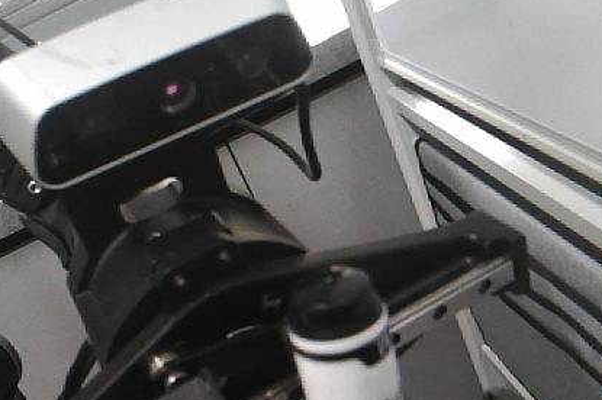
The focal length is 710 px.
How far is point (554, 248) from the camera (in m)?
0.510
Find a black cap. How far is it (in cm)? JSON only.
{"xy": [335, 305], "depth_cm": 10.2}
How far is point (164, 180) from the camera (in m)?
0.207
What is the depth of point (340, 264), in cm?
18.5
